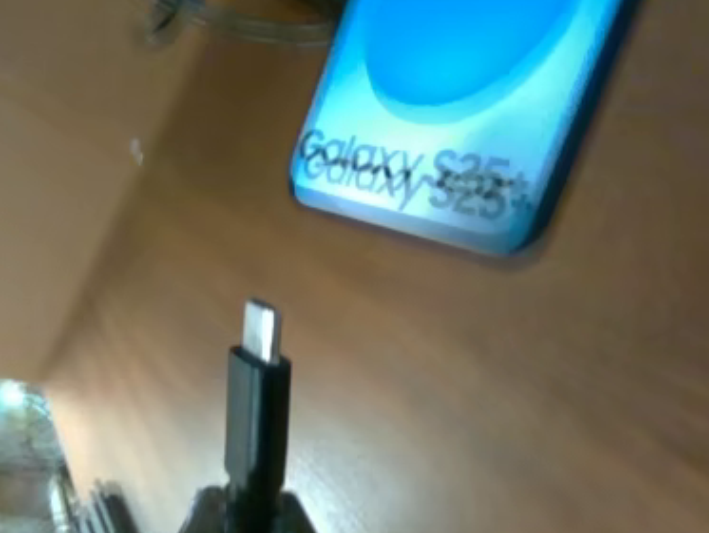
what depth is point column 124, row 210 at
0.871 m
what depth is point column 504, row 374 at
0.365 m
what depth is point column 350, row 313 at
0.469 m
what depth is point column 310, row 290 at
0.510 m
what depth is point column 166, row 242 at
0.732 m
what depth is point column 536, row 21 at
0.137 m
